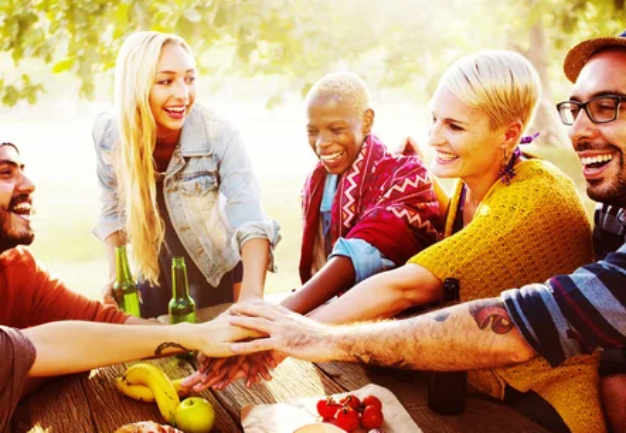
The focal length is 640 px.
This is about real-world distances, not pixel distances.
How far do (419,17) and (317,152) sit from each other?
6.78 metres

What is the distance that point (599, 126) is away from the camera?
2.30m

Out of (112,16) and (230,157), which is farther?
(112,16)

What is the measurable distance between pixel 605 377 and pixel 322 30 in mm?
6722

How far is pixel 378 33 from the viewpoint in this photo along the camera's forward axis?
31.5 feet

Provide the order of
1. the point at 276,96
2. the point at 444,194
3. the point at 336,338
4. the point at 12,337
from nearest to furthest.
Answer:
the point at 12,337 < the point at 336,338 < the point at 444,194 < the point at 276,96

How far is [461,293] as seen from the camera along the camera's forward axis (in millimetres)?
2590

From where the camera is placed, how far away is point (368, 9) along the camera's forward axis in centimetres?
831

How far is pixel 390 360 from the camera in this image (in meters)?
2.29

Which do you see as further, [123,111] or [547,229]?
[123,111]

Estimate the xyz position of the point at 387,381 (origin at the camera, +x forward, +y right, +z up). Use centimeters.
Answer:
(246, 28, -63)

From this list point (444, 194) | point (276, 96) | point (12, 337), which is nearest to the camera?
point (12, 337)

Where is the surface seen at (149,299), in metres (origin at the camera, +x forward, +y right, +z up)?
(3.94, -1.03, -0.52)

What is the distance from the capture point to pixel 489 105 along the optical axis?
9.35 feet

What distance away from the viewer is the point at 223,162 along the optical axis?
12.5 ft

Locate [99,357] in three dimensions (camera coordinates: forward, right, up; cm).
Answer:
(232, -79, -52)

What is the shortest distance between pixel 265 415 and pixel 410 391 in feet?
1.82

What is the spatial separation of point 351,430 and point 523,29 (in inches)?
558

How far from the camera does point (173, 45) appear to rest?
143 inches

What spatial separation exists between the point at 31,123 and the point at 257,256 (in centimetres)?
3657

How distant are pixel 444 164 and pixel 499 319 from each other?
103 centimetres

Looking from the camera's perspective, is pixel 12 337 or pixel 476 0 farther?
pixel 476 0

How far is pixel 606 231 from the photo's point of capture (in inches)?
106
